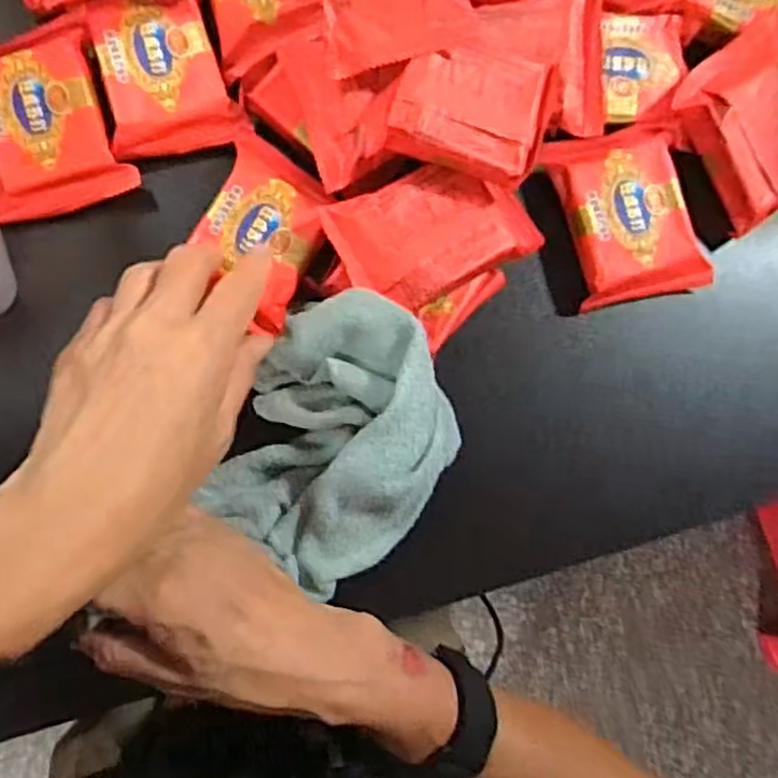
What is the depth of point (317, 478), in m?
0.324
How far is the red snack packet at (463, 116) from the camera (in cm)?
33.8
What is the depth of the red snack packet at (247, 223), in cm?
36.2
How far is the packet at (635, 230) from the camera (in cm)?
38.1
